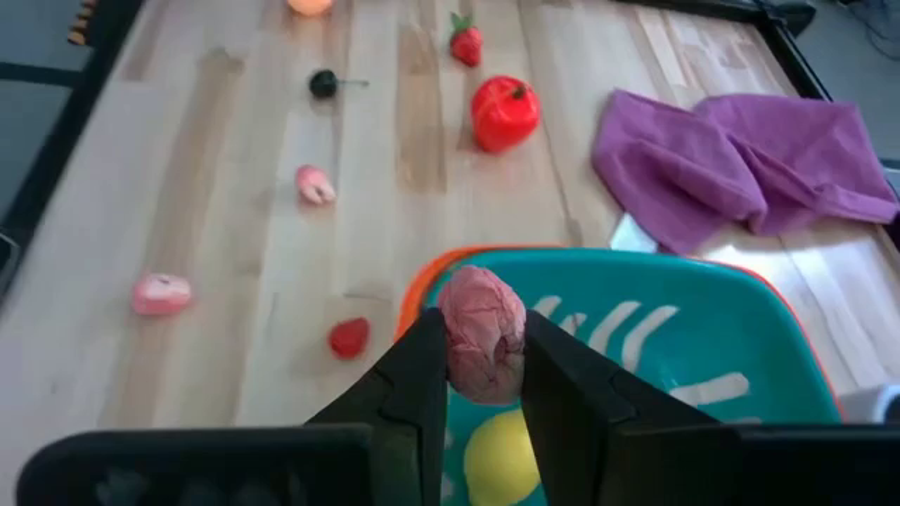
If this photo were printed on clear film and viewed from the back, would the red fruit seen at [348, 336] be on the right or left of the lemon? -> right
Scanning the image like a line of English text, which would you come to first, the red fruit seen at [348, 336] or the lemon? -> the red fruit
